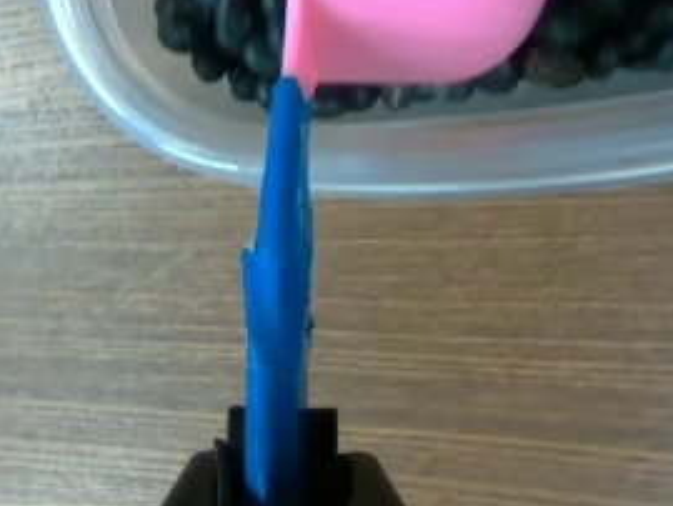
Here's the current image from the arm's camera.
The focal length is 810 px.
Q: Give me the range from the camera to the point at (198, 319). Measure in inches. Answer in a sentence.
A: Along the camera's viewing axis, the point at (198, 319) is 8.7 inches out.
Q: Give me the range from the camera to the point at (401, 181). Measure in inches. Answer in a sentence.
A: Along the camera's viewing axis, the point at (401, 181) is 5.2 inches out.
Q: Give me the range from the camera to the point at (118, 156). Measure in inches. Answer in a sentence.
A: Along the camera's viewing axis, the point at (118, 156) is 8.5 inches out.
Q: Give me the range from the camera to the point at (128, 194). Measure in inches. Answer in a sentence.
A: Along the camera's viewing axis, the point at (128, 194) is 8.5 inches out.
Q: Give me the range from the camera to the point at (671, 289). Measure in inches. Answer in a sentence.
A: Along the camera's viewing axis, the point at (671, 289) is 7.7 inches out.
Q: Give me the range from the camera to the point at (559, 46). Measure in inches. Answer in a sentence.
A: Along the camera's viewing axis, the point at (559, 46) is 5.6 inches out.
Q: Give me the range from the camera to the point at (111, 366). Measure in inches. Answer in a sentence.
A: Measured from the camera, the point at (111, 366) is 9.0 inches away.
